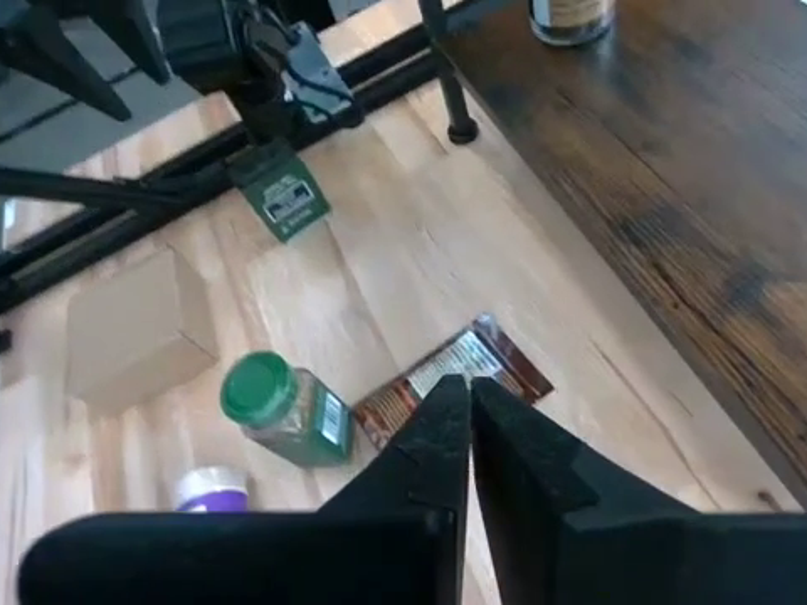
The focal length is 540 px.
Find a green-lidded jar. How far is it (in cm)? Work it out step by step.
Pixel: (279, 402)
Edge pixels: (269, 449), (312, 375)
Size in the image = √((312 − 269)² + (449 − 375)²) = 86 px
Real size ≈ 5.3 cm
Depth = focal length × real size ÷ size in the image = 540 × 5.3 ÷ 86 = 33.3 cm
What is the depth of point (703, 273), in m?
0.270
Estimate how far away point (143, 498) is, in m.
0.417
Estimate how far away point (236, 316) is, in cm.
48.6
